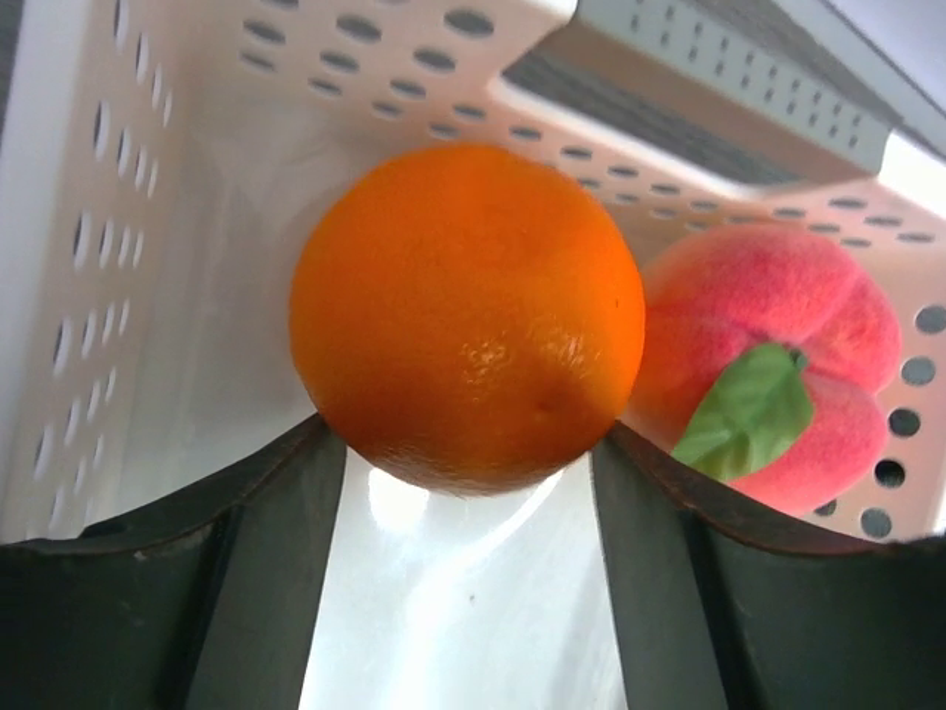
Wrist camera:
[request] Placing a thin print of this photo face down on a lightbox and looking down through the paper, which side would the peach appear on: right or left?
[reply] left
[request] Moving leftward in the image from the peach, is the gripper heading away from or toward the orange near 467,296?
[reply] toward
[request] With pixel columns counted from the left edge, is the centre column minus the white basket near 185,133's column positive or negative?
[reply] positive
